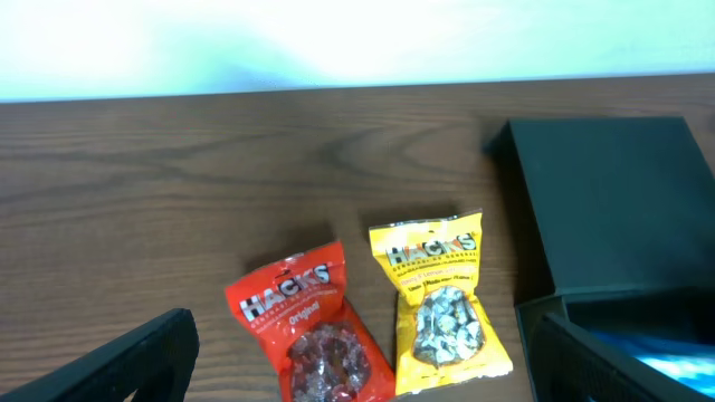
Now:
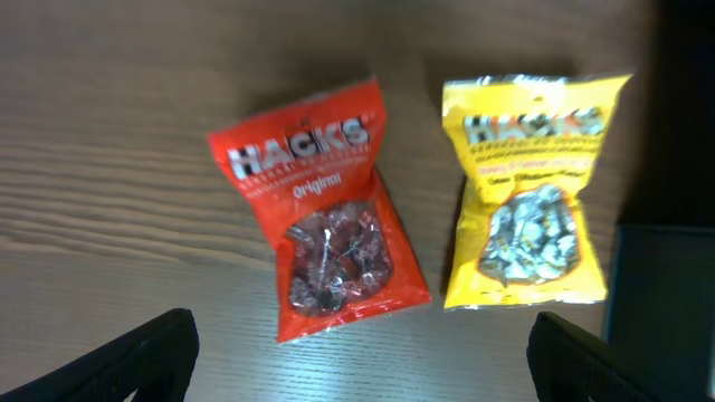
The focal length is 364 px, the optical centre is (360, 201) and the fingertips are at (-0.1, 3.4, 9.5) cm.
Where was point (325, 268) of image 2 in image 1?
[321, 376]
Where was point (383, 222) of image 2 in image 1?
[360, 337]
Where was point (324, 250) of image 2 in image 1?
[317, 362]
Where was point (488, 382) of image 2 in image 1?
out of view
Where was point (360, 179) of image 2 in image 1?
[334, 305]
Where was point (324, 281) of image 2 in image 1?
[321, 388]
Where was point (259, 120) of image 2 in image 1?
[256, 274]
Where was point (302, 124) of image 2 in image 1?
[286, 273]
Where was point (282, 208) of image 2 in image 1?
[282, 335]
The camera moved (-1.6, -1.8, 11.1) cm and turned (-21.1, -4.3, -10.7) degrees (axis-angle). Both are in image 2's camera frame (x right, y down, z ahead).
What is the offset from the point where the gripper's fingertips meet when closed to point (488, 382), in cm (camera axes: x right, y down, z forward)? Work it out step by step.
Same point in image 1: out of view, so can't triangulate
Depth ≈ 27.4 cm
Right of the camera ≈ 9.8 cm
Down from the camera ≈ 13.8 cm
Offset = (right, down, depth) - fingertips = (9.8, 13.8, 27.4) - (-0.1, 3.4, 9.5) = (9.9, 10.4, 17.9) cm
Would the fingertips close on that exact spot? no
